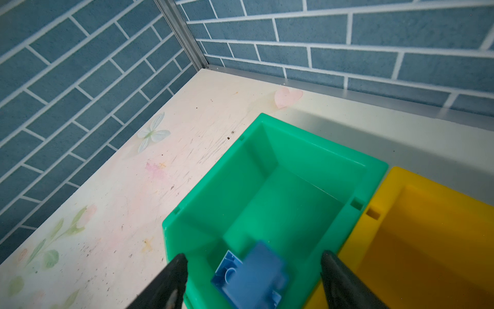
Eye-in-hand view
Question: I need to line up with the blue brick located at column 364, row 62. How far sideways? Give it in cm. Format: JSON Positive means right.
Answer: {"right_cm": 16.2}

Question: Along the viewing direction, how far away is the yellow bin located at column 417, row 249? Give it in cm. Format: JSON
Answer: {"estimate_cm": 14.4}

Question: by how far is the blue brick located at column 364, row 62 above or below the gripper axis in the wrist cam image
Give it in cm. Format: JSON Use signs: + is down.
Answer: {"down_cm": -9.4}

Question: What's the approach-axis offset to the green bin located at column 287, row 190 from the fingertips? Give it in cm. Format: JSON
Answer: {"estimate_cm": 11.3}

